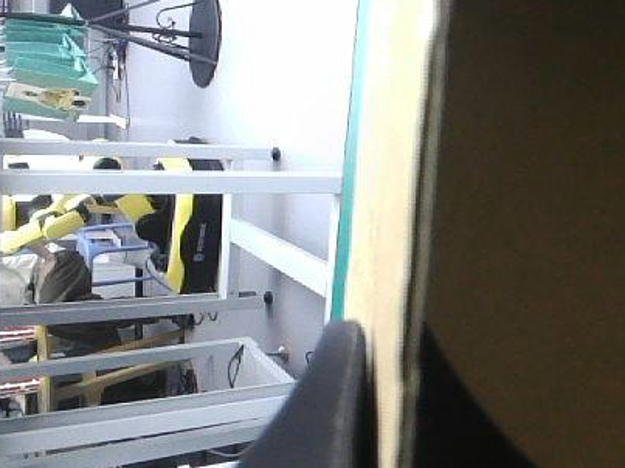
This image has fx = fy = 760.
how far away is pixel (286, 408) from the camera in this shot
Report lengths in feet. 0.3 ft
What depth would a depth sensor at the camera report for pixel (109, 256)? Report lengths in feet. 13.9 ft
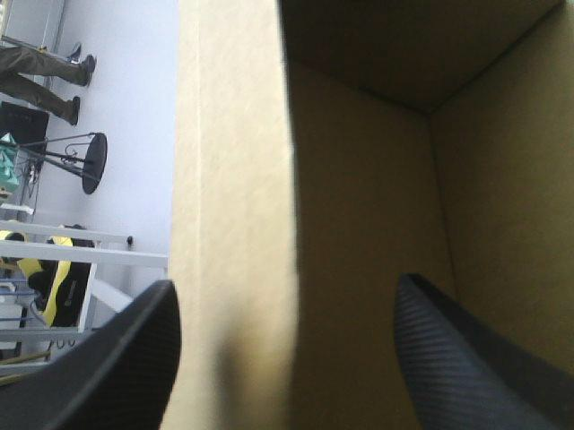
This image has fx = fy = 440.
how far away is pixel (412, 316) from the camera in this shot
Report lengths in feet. 0.3 ft
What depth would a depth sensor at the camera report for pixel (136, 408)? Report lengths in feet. 0.3 ft
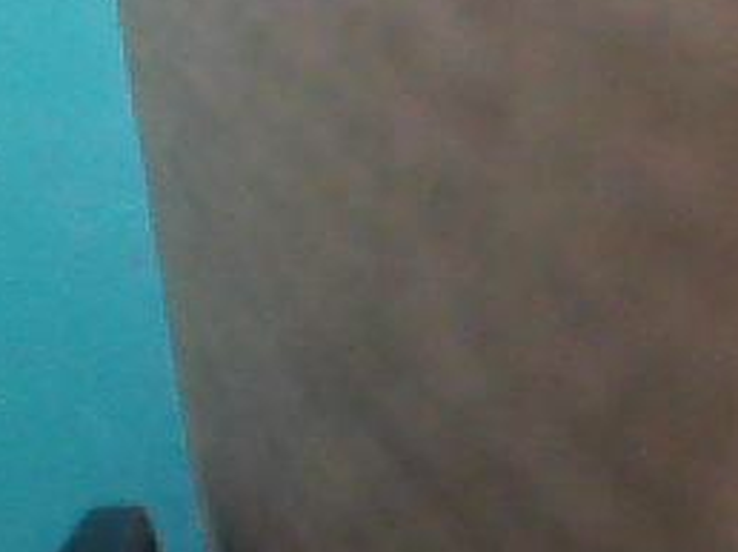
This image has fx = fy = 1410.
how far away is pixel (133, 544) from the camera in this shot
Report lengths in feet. 0.3 ft
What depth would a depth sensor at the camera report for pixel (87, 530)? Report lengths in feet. 0.3 ft
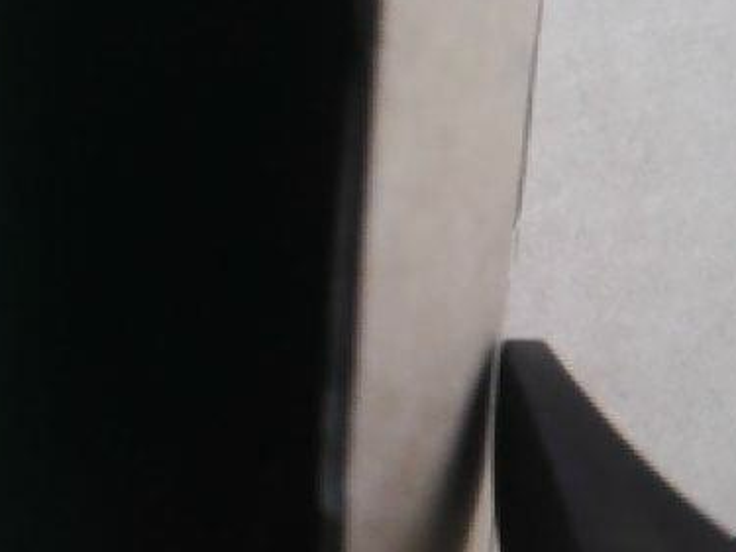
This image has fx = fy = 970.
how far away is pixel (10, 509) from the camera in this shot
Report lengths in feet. 0.4 ft
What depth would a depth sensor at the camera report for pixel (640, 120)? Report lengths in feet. 0.6 ft
